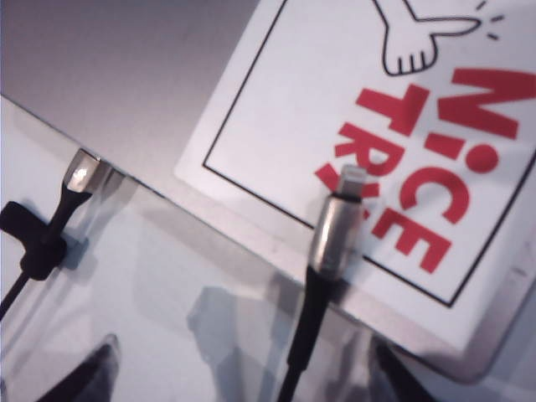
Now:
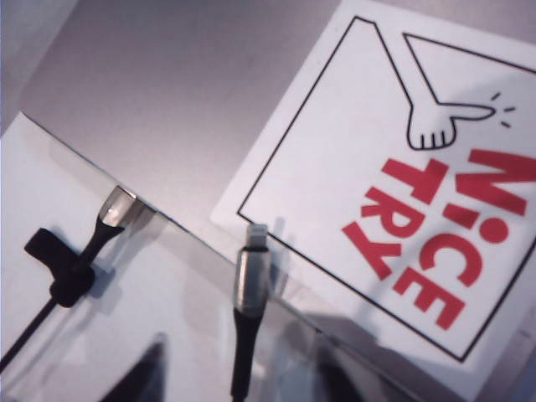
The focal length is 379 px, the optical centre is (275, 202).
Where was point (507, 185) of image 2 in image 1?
[495, 106]
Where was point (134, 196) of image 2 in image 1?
[98, 158]
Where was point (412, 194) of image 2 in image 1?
[390, 127]
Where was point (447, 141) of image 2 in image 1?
[427, 63]
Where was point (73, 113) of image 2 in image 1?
[27, 74]
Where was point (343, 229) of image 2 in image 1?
[316, 173]
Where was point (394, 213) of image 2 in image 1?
[371, 150]
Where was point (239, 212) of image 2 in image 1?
[205, 164]
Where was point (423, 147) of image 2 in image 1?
[401, 72]
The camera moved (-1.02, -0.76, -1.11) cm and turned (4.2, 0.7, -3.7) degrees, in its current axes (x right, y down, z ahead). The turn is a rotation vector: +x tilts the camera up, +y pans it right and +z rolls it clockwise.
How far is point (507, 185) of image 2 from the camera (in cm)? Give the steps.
In image 1: (495, 106)
Lens distortion: small
With the camera's turn undone = (495, 106) rotated by (-4.2, -0.7, 3.7) degrees = (491, 149)
Disparity in y = 149 - 185 = -36 px
Pixels from centre = 149 - 202 = -53 px
Depth = (focal length * move down - pixels from centre * move ahead) / disparity = (379 * (-0.76) - (-53) * (-1.11)) / (-36) = (-288.04 - 58.83) / (-36) = -346.87 / (-36) = 9.6 cm
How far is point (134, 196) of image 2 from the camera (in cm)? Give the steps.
In image 1: (98, 158)
Lens distortion: small
With the camera's turn undone = (98, 158) rotated by (-4.2, -0.7, 3.7) degrees = (96, 174)
Disparity in x = 96 - 134 = -38 px
Pixels from centre = 96 - 275 = -179 px
Depth = (focal length * move right - pixels from centre * move ahead) / disparity = (379 * (-1.02) - (-179) * (-1.11)) / (-38) = (-386.58 - 198.69) / (-38) = -585.27 / (-38) = 15.4 cm
